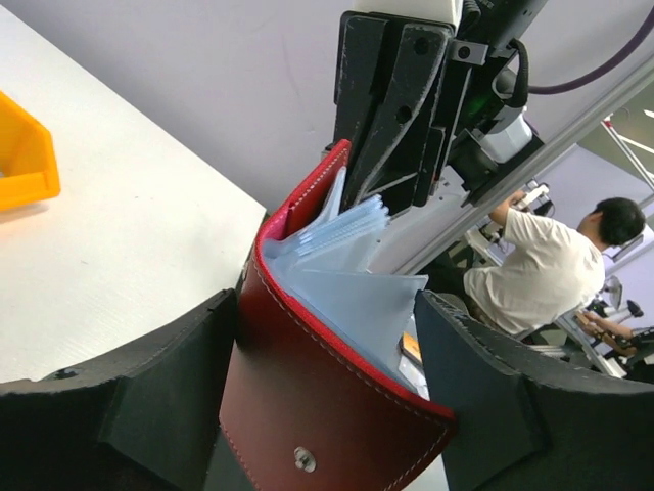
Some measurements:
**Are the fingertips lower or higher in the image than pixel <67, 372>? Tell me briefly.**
The fingertips are higher in the image.

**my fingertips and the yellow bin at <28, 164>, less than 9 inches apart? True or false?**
False

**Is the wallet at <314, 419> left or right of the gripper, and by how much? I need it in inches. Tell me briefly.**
0.1 inches left, roughly.

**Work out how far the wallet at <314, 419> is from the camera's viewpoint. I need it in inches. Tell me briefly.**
Approximately 4.6 inches.

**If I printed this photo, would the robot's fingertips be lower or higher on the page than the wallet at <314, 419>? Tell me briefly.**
In the photo, the robot's fingertips appear higher than the wallet at <314, 419>.

